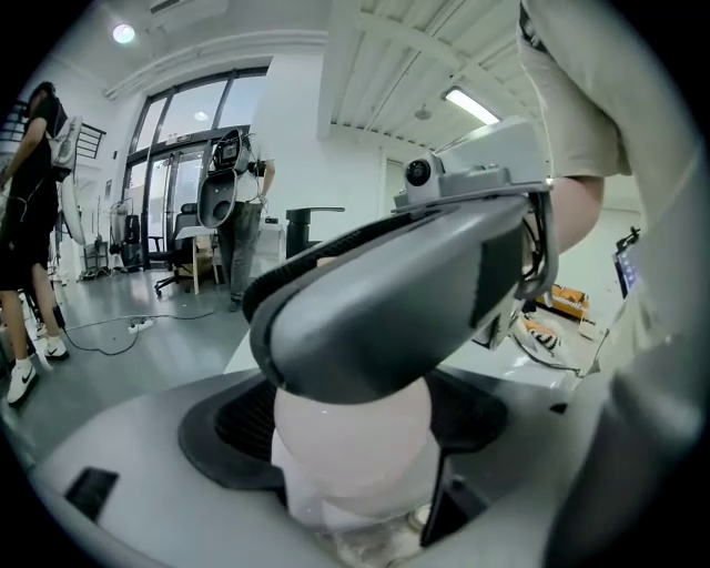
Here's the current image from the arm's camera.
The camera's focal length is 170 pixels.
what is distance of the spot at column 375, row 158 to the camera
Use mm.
approximately 2627 millimeters
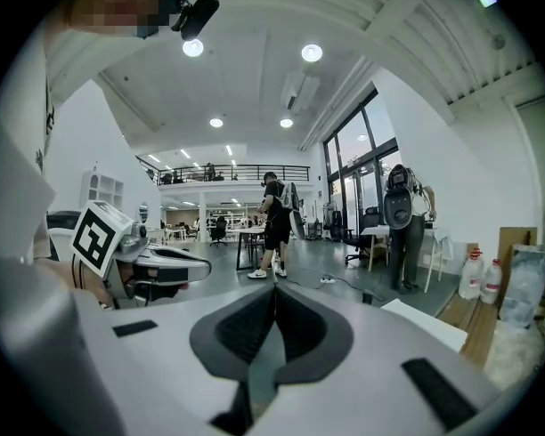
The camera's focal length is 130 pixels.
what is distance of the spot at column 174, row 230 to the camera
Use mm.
approximately 7277 millimeters
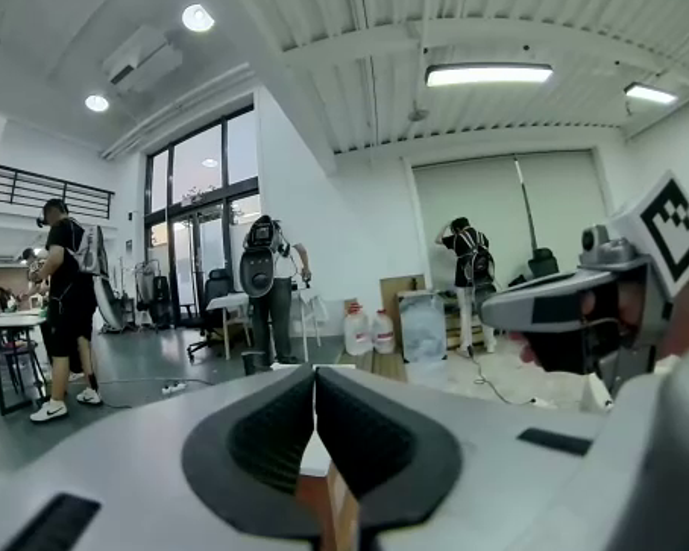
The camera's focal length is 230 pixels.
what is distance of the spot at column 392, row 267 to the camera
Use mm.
approximately 3305 millimeters
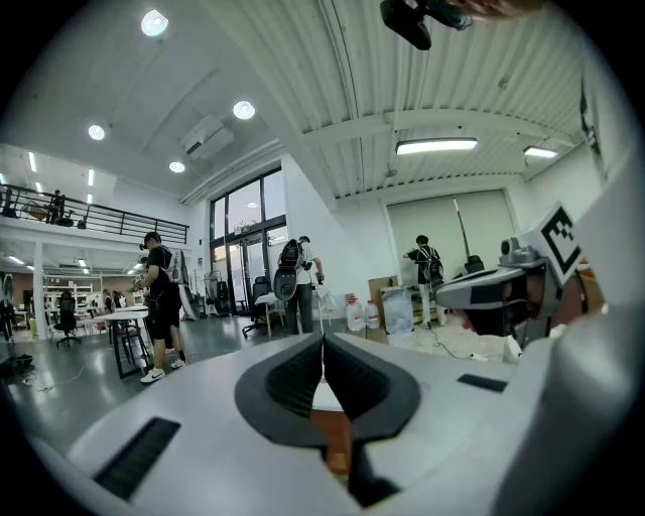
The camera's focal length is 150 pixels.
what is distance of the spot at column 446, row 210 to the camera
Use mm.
approximately 3004 millimeters
